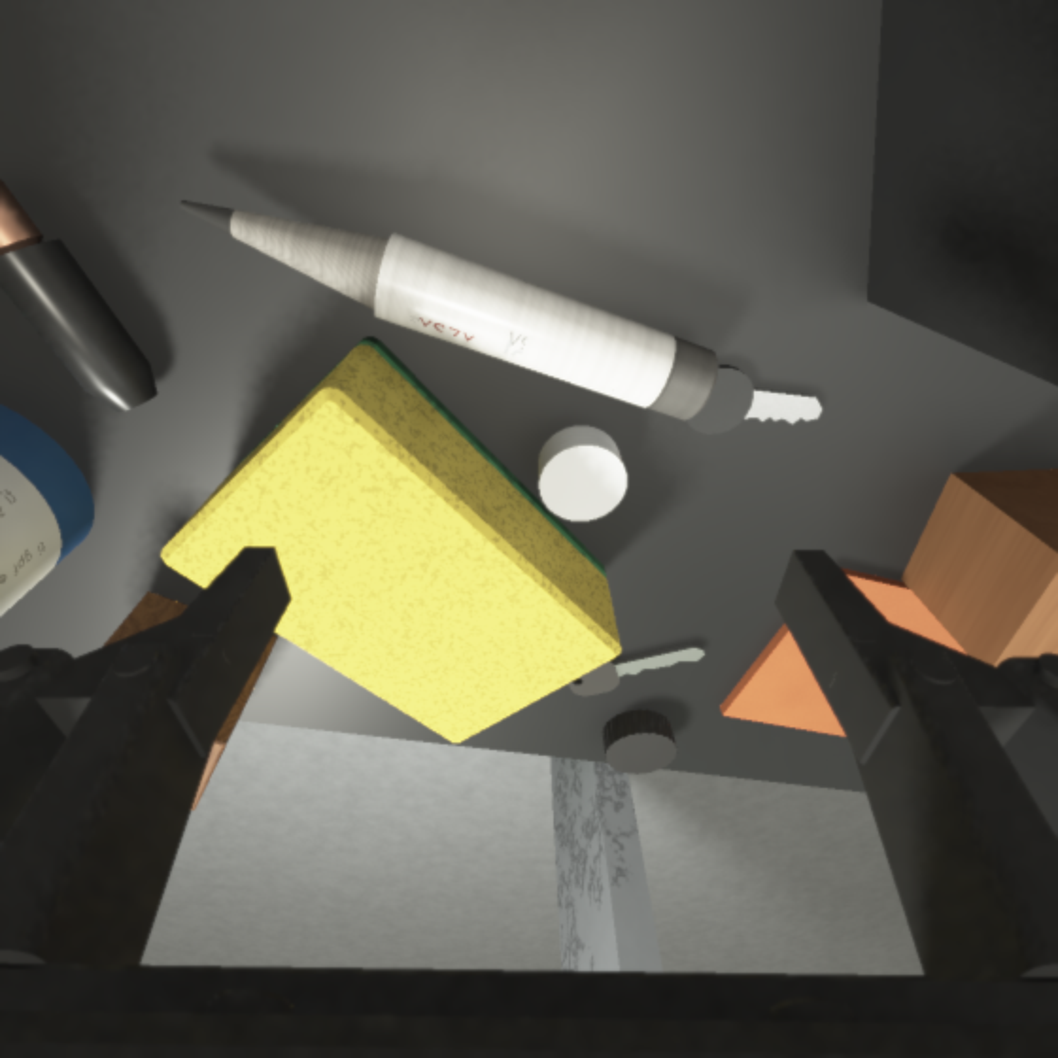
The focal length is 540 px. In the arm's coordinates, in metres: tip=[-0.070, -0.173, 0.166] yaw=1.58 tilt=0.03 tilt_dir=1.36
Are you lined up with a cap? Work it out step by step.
Cap: pixel (580, 473)
Spot straight below the gripper: (527, 411)
Offset right in the picture ≈ 0.015 m
Offset up in the picture ≈ -0.012 m
Picture right, in the arm's axes = (cos(yaw), sin(yaw)) = (cos(1.58), sin(1.58)) = (-0.009, 1.000)
Picture up, in the arm's axes = (-sin(yaw), cos(yaw)) = (-1.000, -0.009)
Move = offset right × picture right + offset up × picture up = 0.015 × (-0.009, 1.000) + (-0.012) × (-1.000, -0.009) = (0.012, 0.015) m
New position = tip + move = (-0.070, -0.173) + (0.012, 0.015) = (-0.058, -0.158) m
Length of the move = √(0.012² + 0.015²) = 0.019 m
Lined up (within 0.02 m)? 0.019 < 0.02, so yes
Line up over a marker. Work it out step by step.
Marker: pixel (486, 310)
Spot straight below the gripper: (527, 411)
Offset right in the picture ≈ -0.009 m
Offset up in the picture ≈ 0.030 m
Picture right, in the arm's axes = (cos(yaw), sin(yaw)) = (cos(1.58), sin(1.58)) = (-0.009, 1.000)
Picture up, in the arm's axes = (-sin(yaw), cos(yaw)) = (-1.000, -0.009)
Move = offset right × picture right + offset up × picture up = -0.009 × (-0.009, 1.000) + 0.030 × (-1.000, -0.009) = (-0.030, -0.009) m
New position = tip + move = (-0.070, -0.173) + (-0.030, -0.009) = (-0.100, -0.182) m
Length of the move = √((-0.030)² + (-0.009)²) = 0.031 m
Lined up already (within 0.02 m)? 0.031 ≥ 0.02, so no
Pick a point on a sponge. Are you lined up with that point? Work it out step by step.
Sponge: pixel (409, 552)
Spot straight below the gripper: (527, 411)
Offset right in the picture ≈ -0.028 m
Offset up in the picture ≈ -0.019 m
Picture right, in the arm's axes = (cos(yaw), sin(yaw)) = (cos(1.58), sin(1.58)) = (-0.009, 1.000)
Picture up, in the arm's axes = (-sin(yaw), cos(yaw)) = (-1.000, -0.009)
Move = offset right × picture right + offset up × picture up = -0.028 × (-0.009, 1.000) + (-0.019) × (-1.000, -0.009) = (0.019, -0.028) m
New position = tip + move = (-0.070, -0.173) + (0.019, -0.028) = (-0.051, -0.201) m
Length of the move = √(0.019² + (-0.028)²) = 0.034 m
Lined up (within 0.02 m)? 0.034 ≥ 0.02, so no
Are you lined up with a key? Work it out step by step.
Key: pixel (749, 403)
Spot straight below the gripper: (527, 411)
Offset right in the picture ≈ 0.060 m
Offset up in the picture ≈ 0.002 m
Picture right, in the arm's axes = (cos(yaw), sin(yaw)) = (cos(1.58), sin(1.58)) = (-0.009, 1.000)
Picture up, in the arm's axes = (-sin(yaw), cos(yaw)) = (-1.000, -0.009)
Move = offset right × picture right + offset up × picture up = 0.060 × (-0.009, 1.000) + 0.002 × (-1.000, -0.009) = (-0.003, 0.060) m
New position = tip + move = (-0.070, -0.173) + (-0.003, 0.060) = (-0.073, -0.113) m
Length of the move = √((-0.003)² + 0.060²) = 0.060 m
Lined up (within 0.02 m)? 0.060 ≥ 0.02, so no
